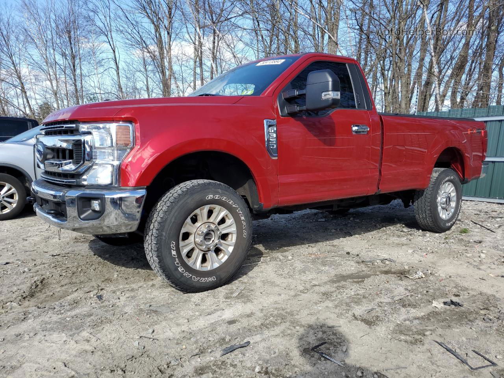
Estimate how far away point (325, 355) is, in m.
2.104
